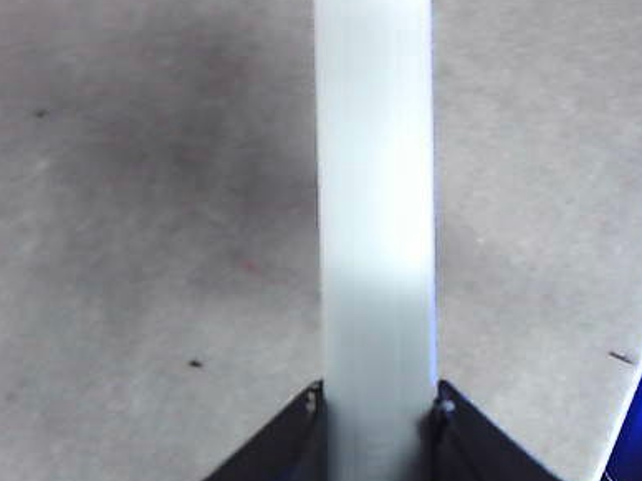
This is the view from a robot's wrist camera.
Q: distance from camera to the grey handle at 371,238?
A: Roughly 0.112 metres.
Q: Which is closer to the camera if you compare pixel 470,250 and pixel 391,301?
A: Pixel 391,301 is nearer the lens.
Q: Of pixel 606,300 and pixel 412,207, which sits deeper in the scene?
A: It's pixel 606,300.
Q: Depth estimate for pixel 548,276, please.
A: Close to 0.263 metres.
